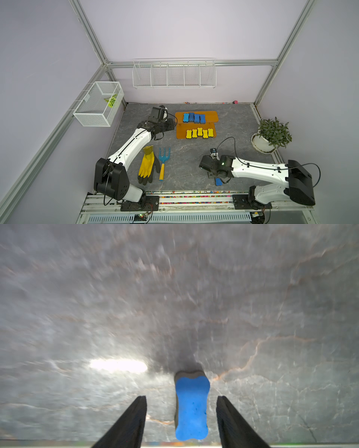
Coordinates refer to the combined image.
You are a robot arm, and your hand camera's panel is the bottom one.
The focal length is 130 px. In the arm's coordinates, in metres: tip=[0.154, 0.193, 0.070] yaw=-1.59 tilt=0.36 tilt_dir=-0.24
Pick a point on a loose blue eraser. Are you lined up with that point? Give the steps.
Loose blue eraser: at (191, 408)
Going straight down, the gripper lands at: (177, 378)
Error right in the picture: about 0.015 m
Error up in the picture: about -0.031 m
Picture right, in the arm's axes = (cos(yaw), sin(yaw)) = (cos(-1.59), sin(-1.59)) = (-0.019, -1.000)
Picture up, in the arm's axes = (-sin(yaw), cos(yaw)) = (1.000, -0.019)
Move = error right * picture right + error up * picture up = 0.015 * (-0.019, -1.000) + (-0.031) * (1.000, -0.019) = (-0.031, -0.014) m
Target = tip + move = (0.154, 0.193) + (-0.031, -0.014) = (0.123, 0.179) m
Distance to move = sqrt((-0.031)^2 + (-0.014)^2) = 0.034 m
Lined up (within 0.02 m)? 0.034 >= 0.02, so no
